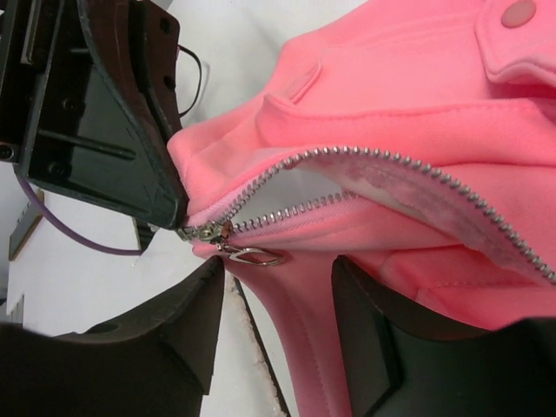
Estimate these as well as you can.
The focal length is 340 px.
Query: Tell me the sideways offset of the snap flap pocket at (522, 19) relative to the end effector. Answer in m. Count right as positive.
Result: 0.116
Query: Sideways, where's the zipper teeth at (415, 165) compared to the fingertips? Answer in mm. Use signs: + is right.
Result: 39
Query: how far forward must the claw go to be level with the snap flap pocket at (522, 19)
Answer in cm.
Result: 9.0
